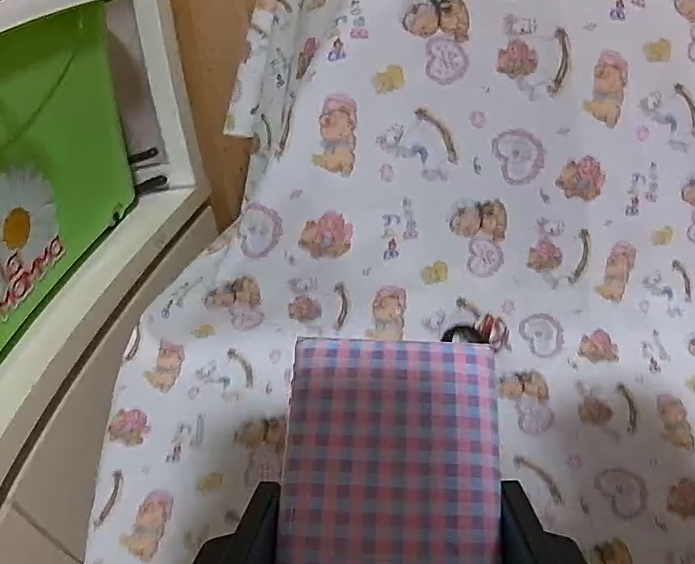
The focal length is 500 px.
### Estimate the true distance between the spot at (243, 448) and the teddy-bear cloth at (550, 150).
10.4 inches.

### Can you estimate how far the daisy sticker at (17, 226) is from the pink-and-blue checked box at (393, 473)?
15.7 inches.

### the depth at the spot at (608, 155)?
10.9 inches.

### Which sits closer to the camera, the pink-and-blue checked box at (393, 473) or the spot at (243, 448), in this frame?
The pink-and-blue checked box at (393, 473).

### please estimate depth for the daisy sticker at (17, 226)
14.0 inches.

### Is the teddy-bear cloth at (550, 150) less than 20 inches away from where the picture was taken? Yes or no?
Yes.

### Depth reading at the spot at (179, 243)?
21.7 inches.

